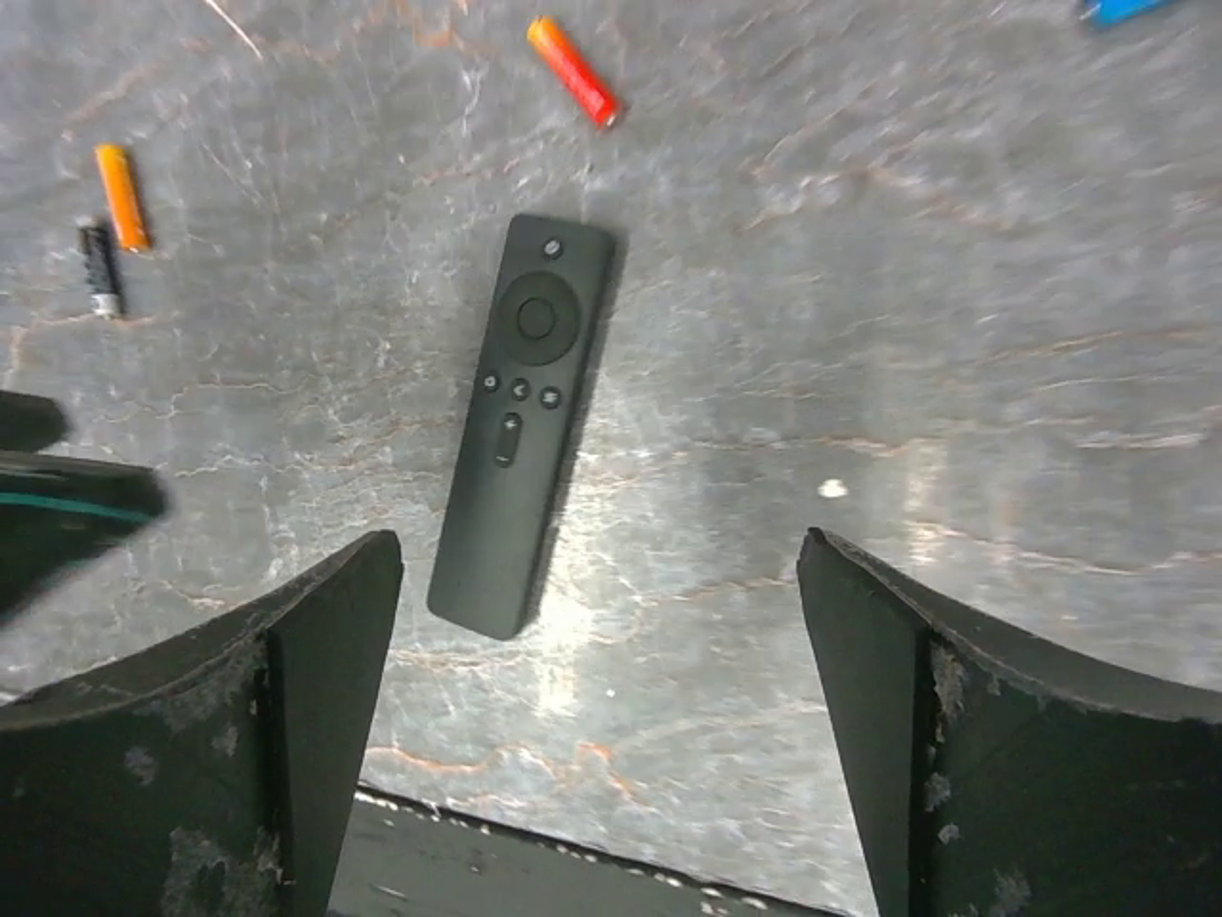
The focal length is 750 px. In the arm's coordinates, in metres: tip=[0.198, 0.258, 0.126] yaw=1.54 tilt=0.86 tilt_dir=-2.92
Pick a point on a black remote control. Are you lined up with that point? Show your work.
Black remote control: pixel (554, 276)
Spot straight below the gripper: (691, 491)
Gap right in the picture ≈ -0.044 m
Gap up in the picture ≈ 0.075 m
Picture right, in the arm's axes = (cos(yaw), sin(yaw)) = (cos(1.54), sin(1.54)) = (0.031, 1.000)
Picture up, in the arm's axes = (-sin(yaw), cos(yaw)) = (-1.000, 0.031)
Move = gap right × picture right + gap up × picture up = -0.044 × (0.031, 1.000) + 0.075 × (-1.000, 0.031) = (-0.076, -0.042) m
Goal = tip + move = (0.198, 0.258) + (-0.076, -0.042) = (0.122, 0.216) m
Distance to move = √((-0.076)² + (-0.042)²) = 0.087 m
Lined up (within 0.02 m)? 0.087 ≥ 0.02, so no
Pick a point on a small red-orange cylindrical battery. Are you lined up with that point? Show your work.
Small red-orange cylindrical battery: pixel (111, 161)
Spot straight below the gripper: (691, 491)
Gap right in the picture ≈ -0.238 m
Gap up in the picture ≈ 0.133 m
Picture right, in the arm's axes = (cos(yaw), sin(yaw)) = (cos(1.54), sin(1.54)) = (0.031, 1.000)
Picture up, in the arm's axes = (-sin(yaw), cos(yaw)) = (-1.000, 0.031)
Move = gap right × picture right + gap up × picture up = -0.238 × (0.031, 1.000) + 0.133 × (-1.000, 0.031) = (-0.140, -0.234) m
Goal = tip + move = (0.198, 0.258) + (-0.140, -0.234) = (0.058, 0.024) m
Distance to move = √((-0.140)² + (-0.234)²) = 0.273 m
Lined up (within 0.02 m)? 0.273 ≥ 0.02, so no
